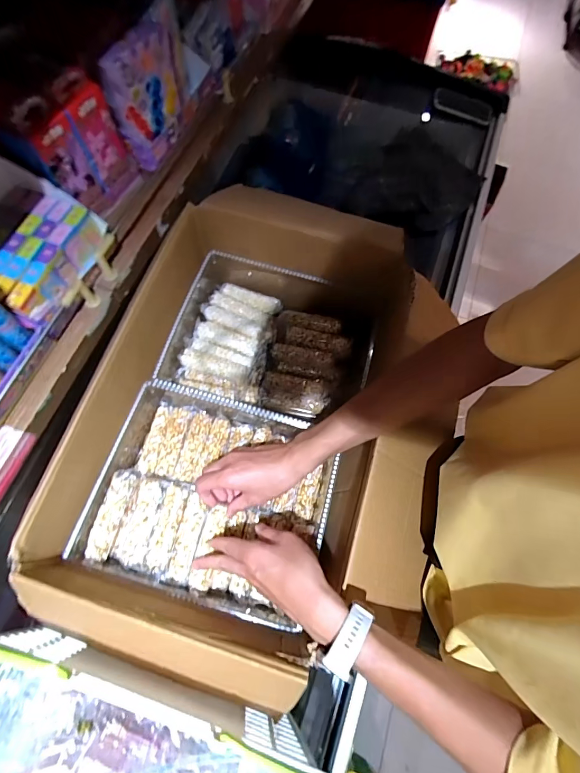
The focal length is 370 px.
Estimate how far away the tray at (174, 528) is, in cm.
50.4
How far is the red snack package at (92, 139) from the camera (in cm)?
46.7
